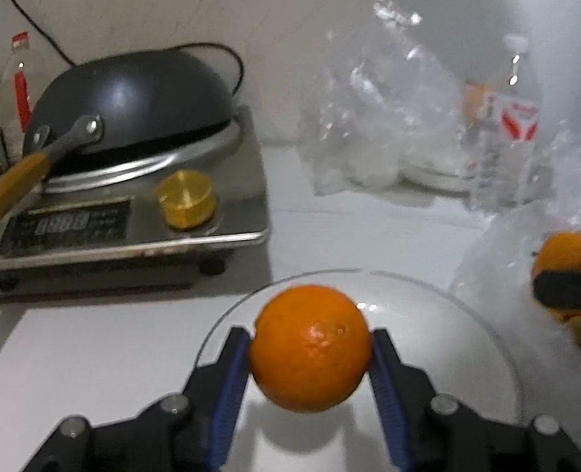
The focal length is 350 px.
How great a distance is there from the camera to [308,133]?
45.7 cm

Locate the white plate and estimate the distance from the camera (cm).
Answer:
[470, 339], 19.3 cm

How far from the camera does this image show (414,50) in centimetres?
31.0

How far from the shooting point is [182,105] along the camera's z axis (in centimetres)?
35.6

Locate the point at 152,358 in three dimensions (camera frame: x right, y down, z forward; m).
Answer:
(-0.095, 0.082, 0.216)

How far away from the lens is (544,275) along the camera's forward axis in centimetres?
13.7

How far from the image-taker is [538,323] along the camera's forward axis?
0.713ft

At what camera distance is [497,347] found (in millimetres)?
175

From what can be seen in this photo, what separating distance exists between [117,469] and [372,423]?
0.465 feet

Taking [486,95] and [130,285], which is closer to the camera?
[130,285]

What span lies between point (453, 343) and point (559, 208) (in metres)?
0.206

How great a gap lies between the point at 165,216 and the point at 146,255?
2.9 cm

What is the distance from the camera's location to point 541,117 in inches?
25.89

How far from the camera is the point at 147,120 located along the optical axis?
32.5 centimetres

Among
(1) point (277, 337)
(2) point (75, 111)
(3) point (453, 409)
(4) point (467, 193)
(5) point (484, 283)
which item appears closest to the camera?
(3) point (453, 409)

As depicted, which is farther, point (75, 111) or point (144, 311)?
point (75, 111)

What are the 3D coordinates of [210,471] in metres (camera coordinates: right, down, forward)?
(-0.018, 0.051, 0.063)

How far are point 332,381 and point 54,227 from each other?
0.797ft
